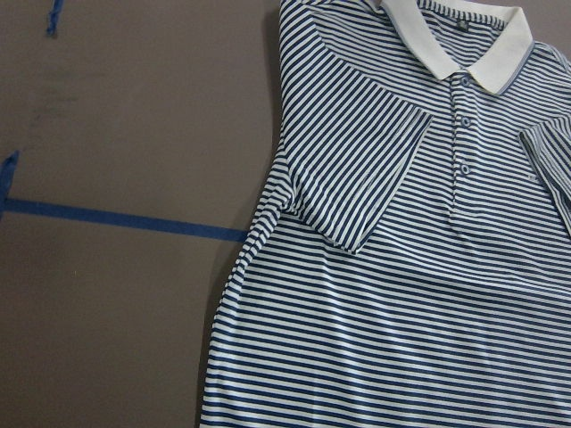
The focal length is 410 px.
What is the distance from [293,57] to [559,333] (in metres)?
0.351

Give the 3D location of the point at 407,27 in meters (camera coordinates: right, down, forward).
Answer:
(0.124, -0.194, 0.424)

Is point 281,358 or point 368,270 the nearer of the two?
point 281,358

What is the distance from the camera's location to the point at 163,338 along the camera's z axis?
11.74 inches

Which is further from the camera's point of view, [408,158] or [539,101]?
[539,101]

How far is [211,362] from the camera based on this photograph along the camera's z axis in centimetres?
30.0

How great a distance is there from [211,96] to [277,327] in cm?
20.1

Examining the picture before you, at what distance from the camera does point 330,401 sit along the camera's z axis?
12.35 inches

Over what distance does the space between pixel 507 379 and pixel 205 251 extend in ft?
0.910

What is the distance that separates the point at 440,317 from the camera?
355 mm

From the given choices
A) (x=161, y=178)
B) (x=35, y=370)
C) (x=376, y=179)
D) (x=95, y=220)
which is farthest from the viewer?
(x=376, y=179)

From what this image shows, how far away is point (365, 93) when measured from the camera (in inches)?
15.66

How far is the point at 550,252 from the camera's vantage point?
400mm

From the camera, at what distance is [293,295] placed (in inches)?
12.93

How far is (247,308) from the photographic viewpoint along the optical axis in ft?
1.038

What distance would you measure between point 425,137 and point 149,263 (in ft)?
0.909

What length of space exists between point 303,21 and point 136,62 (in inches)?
6.26

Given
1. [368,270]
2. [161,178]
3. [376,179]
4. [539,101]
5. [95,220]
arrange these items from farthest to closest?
[539,101], [376,179], [368,270], [161,178], [95,220]

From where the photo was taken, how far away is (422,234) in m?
0.372

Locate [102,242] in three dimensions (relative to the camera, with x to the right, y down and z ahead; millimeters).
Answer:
(-135, 19, 304)

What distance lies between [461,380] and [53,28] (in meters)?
0.443

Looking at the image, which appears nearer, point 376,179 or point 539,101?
point 376,179

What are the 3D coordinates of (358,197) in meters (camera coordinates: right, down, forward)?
(0.063, -0.017, 0.362)
